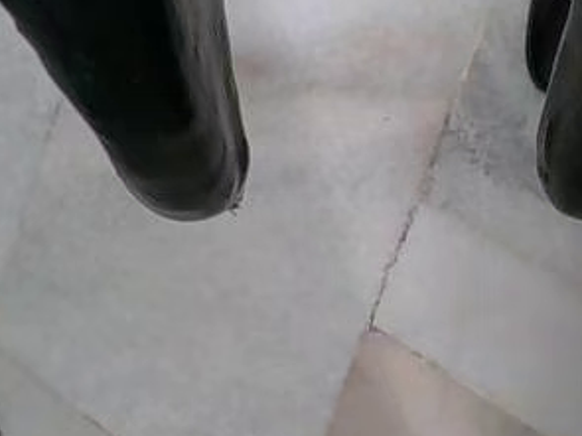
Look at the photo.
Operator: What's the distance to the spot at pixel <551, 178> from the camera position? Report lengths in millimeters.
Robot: 100
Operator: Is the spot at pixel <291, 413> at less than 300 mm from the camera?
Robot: no
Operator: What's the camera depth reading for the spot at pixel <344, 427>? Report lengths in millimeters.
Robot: 654
